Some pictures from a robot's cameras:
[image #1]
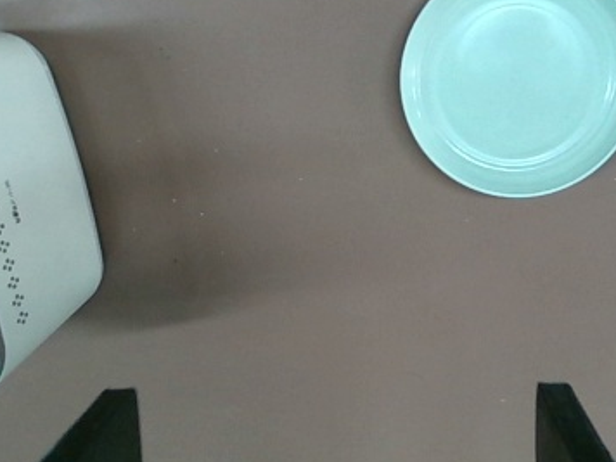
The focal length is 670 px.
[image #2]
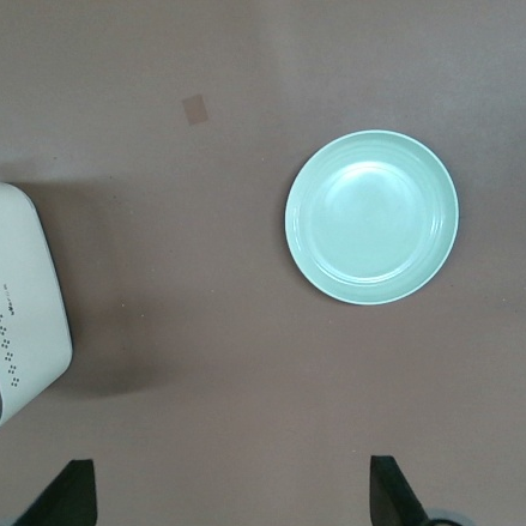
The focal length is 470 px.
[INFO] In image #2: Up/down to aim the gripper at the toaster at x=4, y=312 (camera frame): up
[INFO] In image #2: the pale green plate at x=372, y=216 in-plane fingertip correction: 136 mm right, 118 mm up
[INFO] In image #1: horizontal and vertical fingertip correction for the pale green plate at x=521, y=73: 124 mm right, 89 mm up
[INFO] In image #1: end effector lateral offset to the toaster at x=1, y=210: 251 mm left
